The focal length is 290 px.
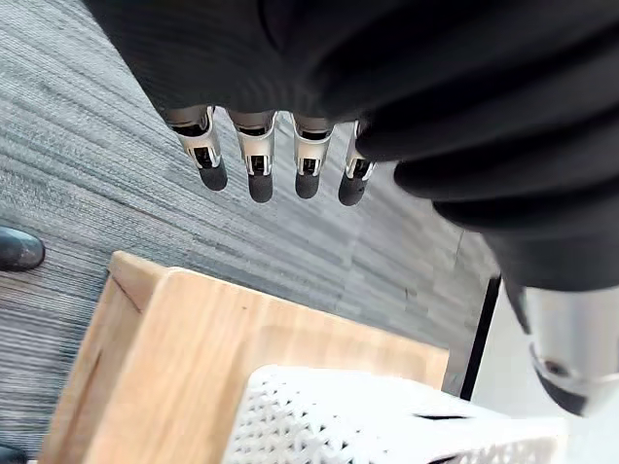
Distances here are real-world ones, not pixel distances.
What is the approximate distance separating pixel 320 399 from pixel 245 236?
0.501m

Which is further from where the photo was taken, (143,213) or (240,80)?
(143,213)

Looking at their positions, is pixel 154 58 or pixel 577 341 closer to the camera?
pixel 154 58

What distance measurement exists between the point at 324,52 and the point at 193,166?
0.584 m

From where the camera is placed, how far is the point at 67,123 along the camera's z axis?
0.472 metres

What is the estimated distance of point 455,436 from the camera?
0.158m

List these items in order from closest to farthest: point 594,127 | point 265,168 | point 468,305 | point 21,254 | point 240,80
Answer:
point 594,127, point 240,80, point 265,168, point 21,254, point 468,305

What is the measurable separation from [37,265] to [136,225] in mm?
144

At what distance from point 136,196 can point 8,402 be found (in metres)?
0.359

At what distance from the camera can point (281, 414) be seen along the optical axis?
170 mm

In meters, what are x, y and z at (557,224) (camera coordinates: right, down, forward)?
(0.052, -0.002, 0.061)

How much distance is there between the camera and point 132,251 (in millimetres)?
520

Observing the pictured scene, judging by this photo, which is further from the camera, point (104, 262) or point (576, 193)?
point (104, 262)

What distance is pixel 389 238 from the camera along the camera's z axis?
917 millimetres

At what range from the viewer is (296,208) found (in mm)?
721

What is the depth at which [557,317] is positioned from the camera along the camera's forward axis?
9.2 centimetres

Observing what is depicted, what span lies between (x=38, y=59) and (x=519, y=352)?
67.24 inches

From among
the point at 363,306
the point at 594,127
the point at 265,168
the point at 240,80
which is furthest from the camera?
the point at 363,306

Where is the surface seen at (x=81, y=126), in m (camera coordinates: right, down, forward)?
(-0.364, -0.167, 0.481)

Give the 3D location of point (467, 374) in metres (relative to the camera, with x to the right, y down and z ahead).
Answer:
(0.700, 0.635, 1.263)

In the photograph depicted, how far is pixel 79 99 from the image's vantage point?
0.480 metres

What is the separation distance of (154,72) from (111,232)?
527mm

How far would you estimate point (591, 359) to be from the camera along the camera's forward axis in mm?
98
